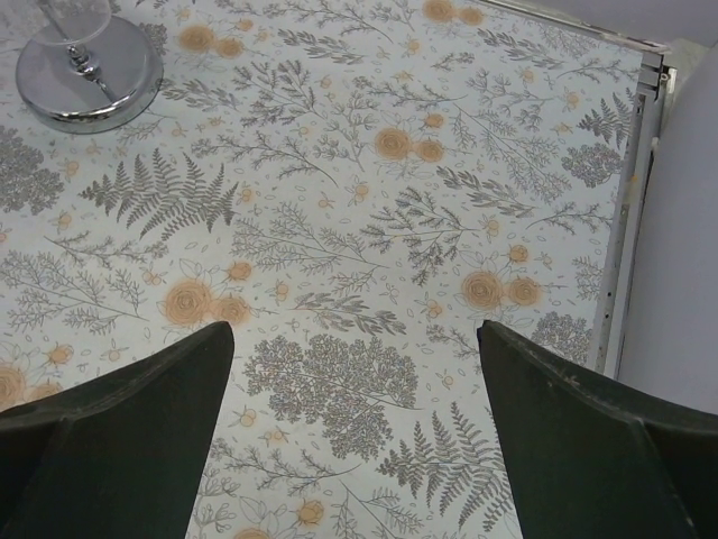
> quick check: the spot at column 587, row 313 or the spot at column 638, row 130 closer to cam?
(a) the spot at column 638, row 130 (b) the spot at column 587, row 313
(b) the spot at column 587, row 313
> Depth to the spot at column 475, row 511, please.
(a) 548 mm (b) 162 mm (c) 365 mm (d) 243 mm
(c) 365 mm
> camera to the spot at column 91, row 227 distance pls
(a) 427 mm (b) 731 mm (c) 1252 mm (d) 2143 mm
(a) 427 mm
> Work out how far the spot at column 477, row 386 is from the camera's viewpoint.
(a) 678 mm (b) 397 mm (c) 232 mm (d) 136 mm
(b) 397 mm
